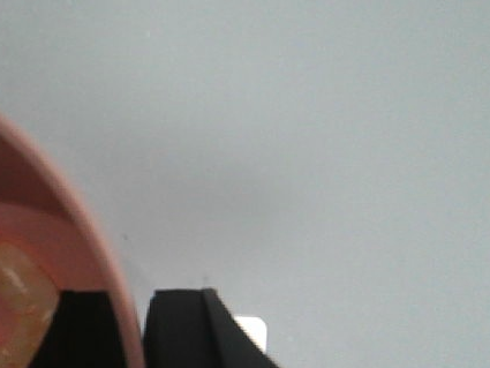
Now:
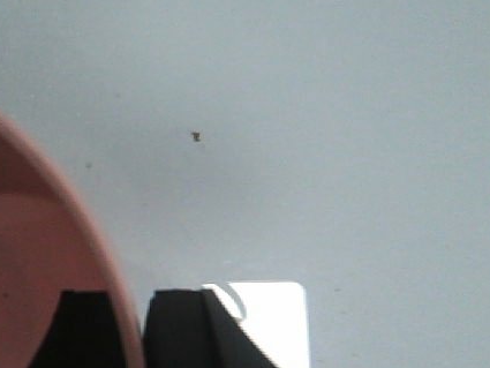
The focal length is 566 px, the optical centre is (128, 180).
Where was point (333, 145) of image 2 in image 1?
[370, 310]
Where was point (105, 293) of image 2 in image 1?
on the gripper
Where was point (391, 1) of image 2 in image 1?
[443, 152]
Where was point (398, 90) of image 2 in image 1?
[444, 252]
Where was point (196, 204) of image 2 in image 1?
out of view
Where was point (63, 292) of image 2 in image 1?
on the gripper
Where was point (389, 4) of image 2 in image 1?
[440, 154]
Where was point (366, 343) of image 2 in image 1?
out of view
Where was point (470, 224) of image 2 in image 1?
out of view
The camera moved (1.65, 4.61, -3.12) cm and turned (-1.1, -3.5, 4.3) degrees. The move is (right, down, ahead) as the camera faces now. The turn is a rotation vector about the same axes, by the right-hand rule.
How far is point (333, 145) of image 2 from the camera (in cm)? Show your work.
Match in image 1: (370, 310)
Lens distortion: small
Without the rotation = (370, 310) rotated by (1.1, 3.5, -4.3) degrees = (420, 282)
Shift in y = 282 - 145 = 137 px
Pixels from centre = 282 - 180 = 102 px
Depth = (focal length · move down - pixels from centre · move ahead) / shift = (566 · 4.61 - 102 · (-3.12)) / 137 = (2609.26 - (-318.24)) / 137 = 2927.5 / 137 = 21.4 cm
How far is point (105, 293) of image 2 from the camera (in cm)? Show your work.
Match in image 1: it moves with the camera, so can't triangulate
Depth by eye ≈ 10.4 cm
